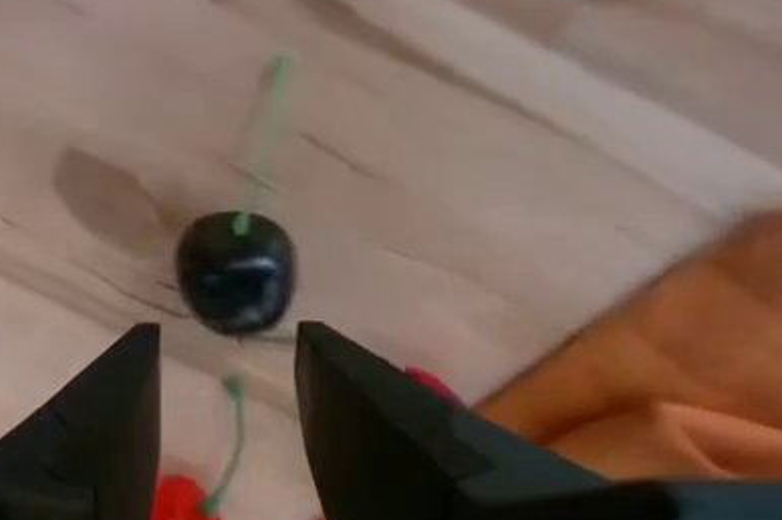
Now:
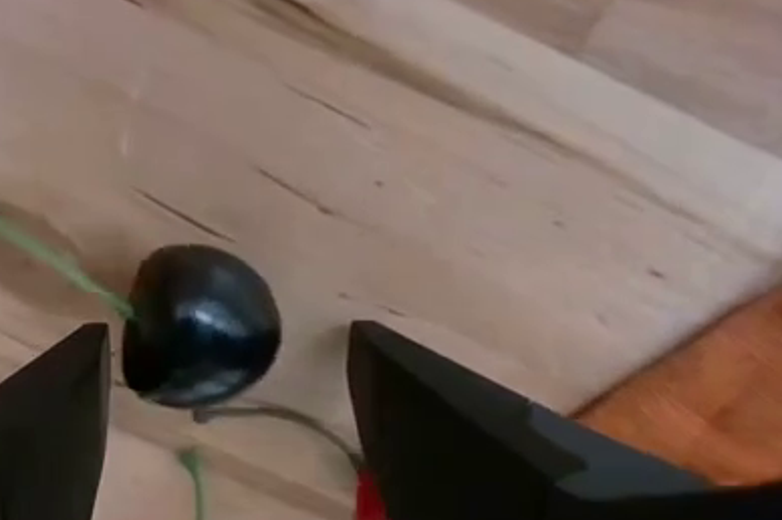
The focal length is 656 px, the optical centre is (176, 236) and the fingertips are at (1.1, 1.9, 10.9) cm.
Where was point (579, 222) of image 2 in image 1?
[557, 183]
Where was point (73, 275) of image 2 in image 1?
[146, 219]
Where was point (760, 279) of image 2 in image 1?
[705, 235]
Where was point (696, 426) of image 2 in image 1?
[658, 363]
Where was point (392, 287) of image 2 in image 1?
[402, 231]
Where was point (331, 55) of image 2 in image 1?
[363, 45]
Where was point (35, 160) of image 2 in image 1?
[124, 122]
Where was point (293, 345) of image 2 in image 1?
[320, 280]
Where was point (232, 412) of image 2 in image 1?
[267, 340]
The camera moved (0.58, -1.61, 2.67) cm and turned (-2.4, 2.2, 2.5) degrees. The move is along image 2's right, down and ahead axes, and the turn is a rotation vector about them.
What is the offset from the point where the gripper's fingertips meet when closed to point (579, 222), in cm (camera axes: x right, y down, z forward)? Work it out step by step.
Same point in image 1: (557, 183)
Lens distortion: small
Corrected for the turn = (557, 183) rotated by (2.4, -2.2, -2.5) degrees = (523, 141)
Disparity in y = 141 - 222 = -81 px
Pixels from centre = 141 - 236 = -95 px
Depth = (focal length · move down - pixels from centre · move ahead) / disparity = (656 · (-1.61) - (-95) · 2.67) / (-81) = (-1056.16 - (-253.65)) / (-81) = -802.51 / (-81) = 9.9 cm
Right of the camera = (x - centre x) · depth / focal length = (579 - 176) · 9.9 / 656 = 6.1 cm
Down from the camera = (y - centre y) · depth / focal length = (222 - 236) · 9.9 / 656 = -0.2 cm
Offset = (right, down, depth) - fingertips = (6.1, -0.2, 9.9) - (1.1, 1.9, 10.9) = (5.0, -2.1, -1.0) cm
Between the fingers? no
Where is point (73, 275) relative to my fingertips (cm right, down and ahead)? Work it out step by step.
Same point in image 1: (146, 219)
Lens distortion: small
Corrected for the turn = (146, 219) rotated by (2.4, -2.2, -2.5) degrees = (119, 193)
Disparity in y = 193 - 275 = -82 px
Pixels from centre = 193 - 236 = -43 px
Depth = (focal length · move down - pixels from centre · move ahead) / disparity = (656 · (-1.61) - (-43) · 2.67) / (-82) = (-1056.16 - (-114.81)) / (-82) = -941.35 / (-82) = 11.5 cm
Right of the camera = (x - centre x) · depth / focal length = (73 - 176) · 11.5 / 656 = -1.8 cm
Down from the camera = (y - centre y) · depth / focal length = (275 - 236) · 11.5 / 656 = 0.7 cm
Offset = (right, down, depth) - fingertips = (-1.8, 0.7, 11.5) - (1.1, 1.9, 10.9) = (-2.9, -1.2, 0.6) cm
Between the fingers? maybe
